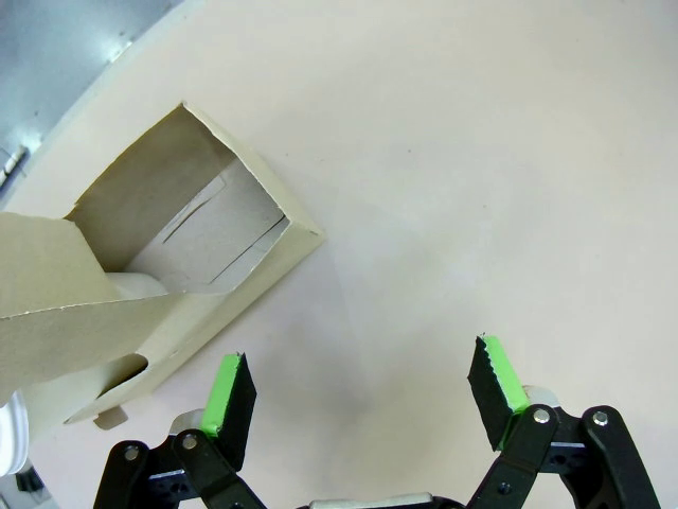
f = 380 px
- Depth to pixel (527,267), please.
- 22.4 cm.
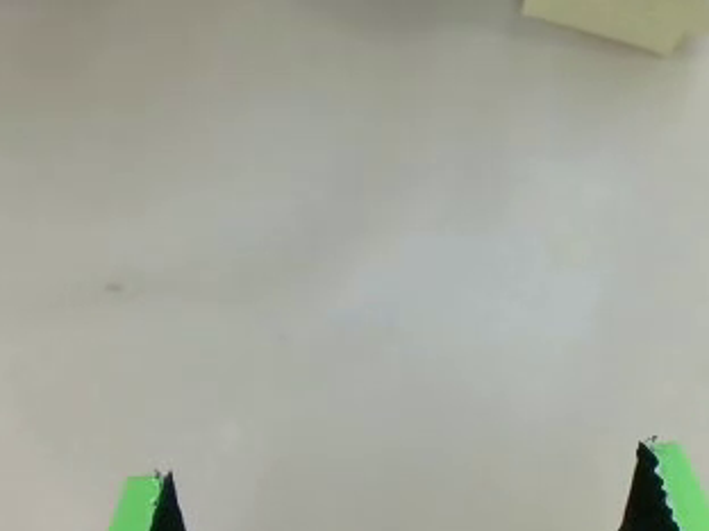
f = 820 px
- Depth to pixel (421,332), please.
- 40.6 cm.
